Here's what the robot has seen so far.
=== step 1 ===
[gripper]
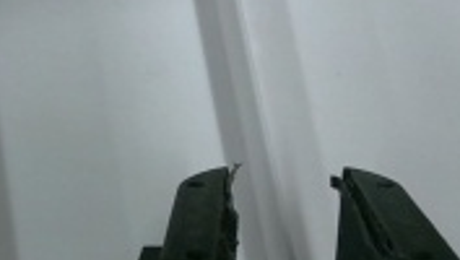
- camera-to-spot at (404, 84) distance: 15 cm
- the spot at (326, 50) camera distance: 15 cm
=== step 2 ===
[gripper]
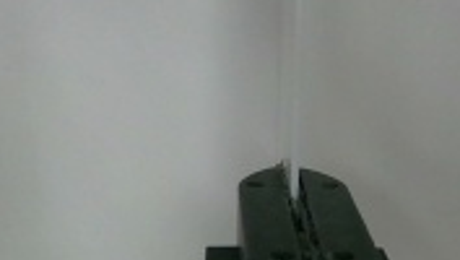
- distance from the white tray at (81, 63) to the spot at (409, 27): 10 cm
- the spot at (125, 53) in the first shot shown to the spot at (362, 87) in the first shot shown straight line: 6 cm
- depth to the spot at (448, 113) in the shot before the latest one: 15 cm
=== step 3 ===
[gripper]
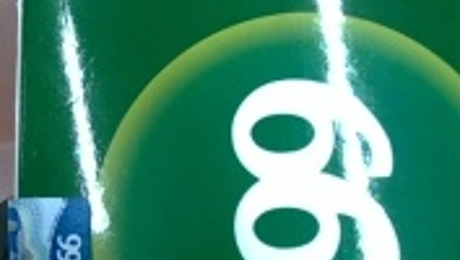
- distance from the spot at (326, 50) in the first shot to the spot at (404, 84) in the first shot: 2 cm
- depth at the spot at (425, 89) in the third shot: 8 cm
